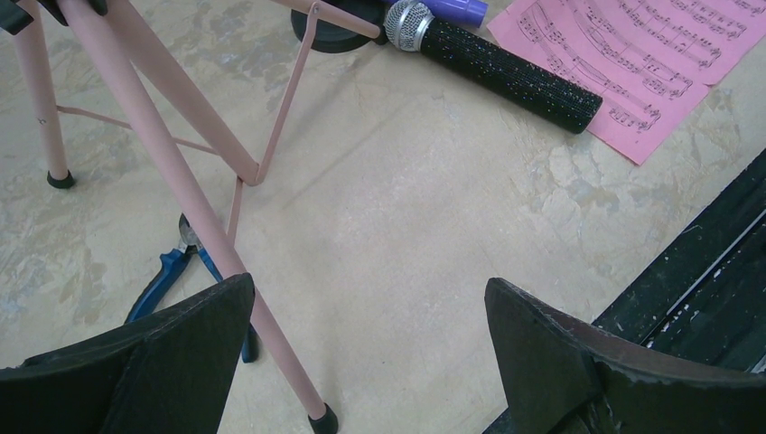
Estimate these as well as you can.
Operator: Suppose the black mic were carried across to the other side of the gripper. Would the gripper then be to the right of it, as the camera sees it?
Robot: Yes.
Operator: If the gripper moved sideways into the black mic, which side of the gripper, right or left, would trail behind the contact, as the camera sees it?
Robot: Left.
